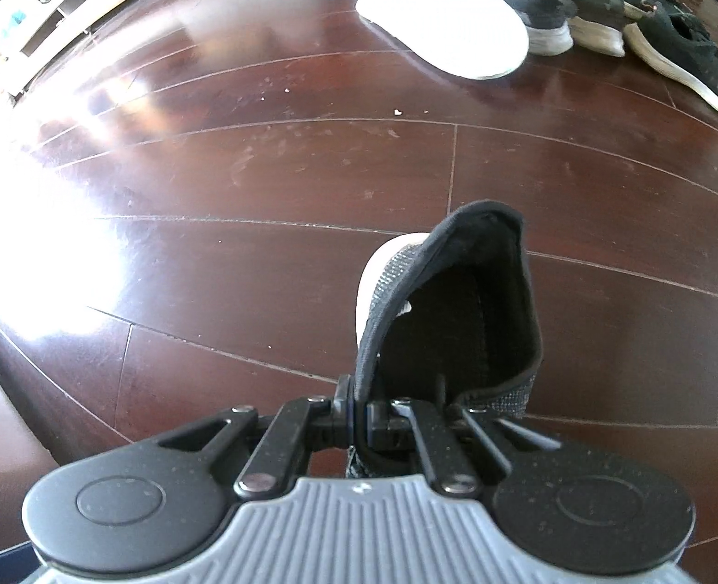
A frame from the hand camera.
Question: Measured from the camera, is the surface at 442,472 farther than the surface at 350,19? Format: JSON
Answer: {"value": false}

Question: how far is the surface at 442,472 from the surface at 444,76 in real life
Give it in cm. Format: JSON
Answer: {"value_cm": 37.4}

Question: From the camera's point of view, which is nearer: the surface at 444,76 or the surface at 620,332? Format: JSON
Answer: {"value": "surface at 620,332"}

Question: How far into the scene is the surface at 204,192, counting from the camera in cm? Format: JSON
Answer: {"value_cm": 33.9}

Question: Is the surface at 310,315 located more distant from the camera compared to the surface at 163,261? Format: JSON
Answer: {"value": false}

